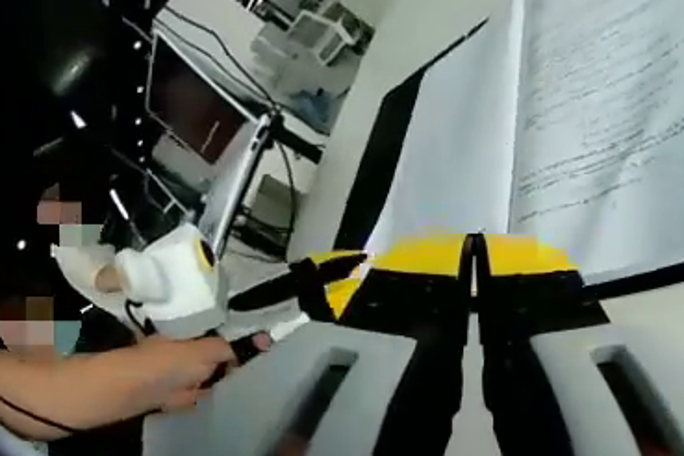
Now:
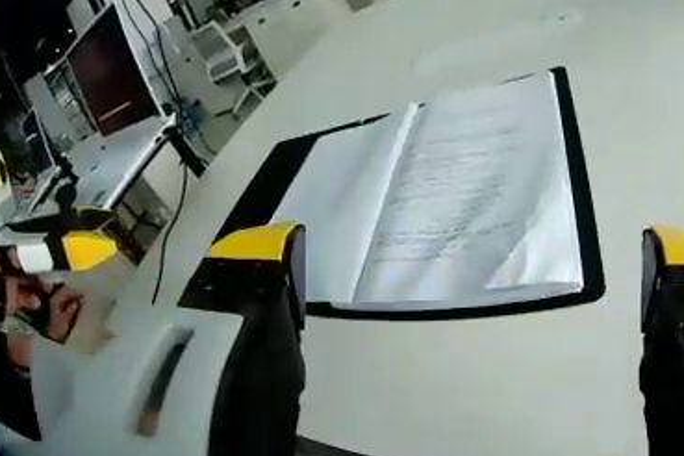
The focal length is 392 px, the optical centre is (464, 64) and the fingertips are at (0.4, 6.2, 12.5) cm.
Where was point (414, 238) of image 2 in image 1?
[571, 168]
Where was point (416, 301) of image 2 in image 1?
[600, 271]
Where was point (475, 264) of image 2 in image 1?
[676, 185]
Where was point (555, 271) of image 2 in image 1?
out of view
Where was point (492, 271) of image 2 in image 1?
out of view
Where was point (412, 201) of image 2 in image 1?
[553, 113]
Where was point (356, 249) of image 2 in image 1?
[495, 206]
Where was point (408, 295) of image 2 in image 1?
[586, 262]
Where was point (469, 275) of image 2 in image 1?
[672, 206]
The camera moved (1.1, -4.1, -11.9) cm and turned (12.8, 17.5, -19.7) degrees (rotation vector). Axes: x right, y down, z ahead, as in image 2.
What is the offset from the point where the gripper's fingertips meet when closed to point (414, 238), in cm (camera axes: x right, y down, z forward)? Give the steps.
Match in image 1: (571, 168)
Lens distortion: too large to triangulate
Depth: about 31.8 cm
Right of the camera: about -4.4 cm
Down from the camera: about 15.3 cm
From the fingertips = (right, down, depth) - fingertips = (-4.4, 15.3, 31.8) - (0.4, 6.2, 12.5) = (-4.8, 9.1, 19.3) cm
Between the fingers? no
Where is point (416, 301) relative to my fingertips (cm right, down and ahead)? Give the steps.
Match in image 1: (600, 271)
Lens distortion: too large to triangulate
Depth: about 25.7 cm
Right of the camera: about -3.7 cm
Down from the camera: about 18.0 cm
From the fingertips = (right, down, depth) - fingertips = (-3.7, 18.0, 25.7) - (0.4, 6.2, 12.5) = (-4.1, 11.8, 13.2) cm
Between the fingers? no
